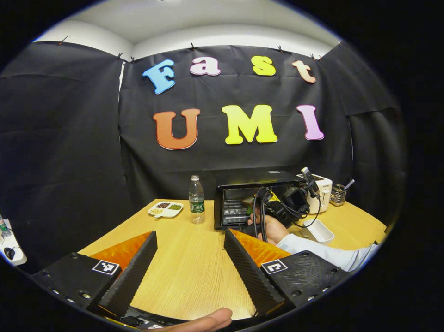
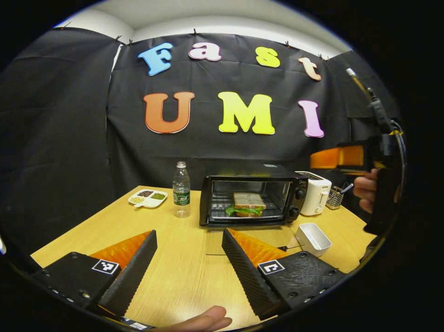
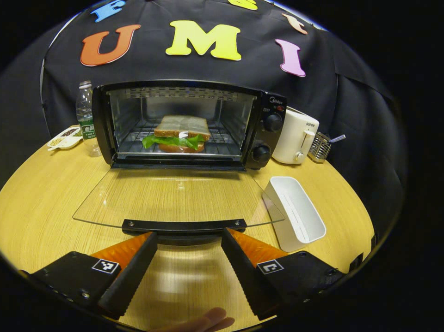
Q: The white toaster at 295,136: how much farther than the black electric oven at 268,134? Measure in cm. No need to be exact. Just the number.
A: 7
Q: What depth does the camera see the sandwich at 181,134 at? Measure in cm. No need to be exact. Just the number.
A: 24
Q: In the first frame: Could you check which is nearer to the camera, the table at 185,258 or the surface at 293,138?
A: table at 185,258
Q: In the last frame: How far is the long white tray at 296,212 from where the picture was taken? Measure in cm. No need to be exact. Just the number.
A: 24
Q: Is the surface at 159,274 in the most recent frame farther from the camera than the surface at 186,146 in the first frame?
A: no
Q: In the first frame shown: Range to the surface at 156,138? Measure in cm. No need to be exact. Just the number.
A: 84
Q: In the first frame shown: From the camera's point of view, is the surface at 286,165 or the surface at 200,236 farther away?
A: surface at 286,165
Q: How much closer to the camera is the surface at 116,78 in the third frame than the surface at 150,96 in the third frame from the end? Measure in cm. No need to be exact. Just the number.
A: 42
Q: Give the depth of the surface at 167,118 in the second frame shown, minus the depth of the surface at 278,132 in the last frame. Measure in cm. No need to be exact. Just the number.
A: 50
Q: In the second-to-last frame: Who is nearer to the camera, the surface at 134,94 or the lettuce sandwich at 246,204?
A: lettuce sandwich at 246,204
